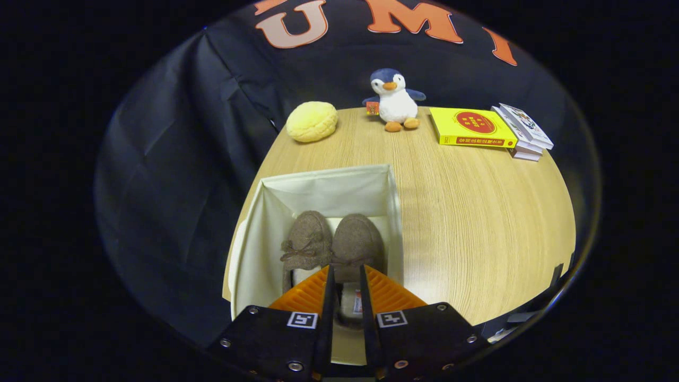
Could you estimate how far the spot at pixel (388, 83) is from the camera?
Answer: 35.0 cm
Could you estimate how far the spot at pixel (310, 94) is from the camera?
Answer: 65.3 cm
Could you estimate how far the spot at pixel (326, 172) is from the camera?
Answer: 22.0 cm
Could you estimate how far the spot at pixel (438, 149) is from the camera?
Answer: 40.4 cm
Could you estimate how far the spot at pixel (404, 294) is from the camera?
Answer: 9.2 cm
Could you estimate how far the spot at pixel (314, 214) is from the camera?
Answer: 30.3 cm
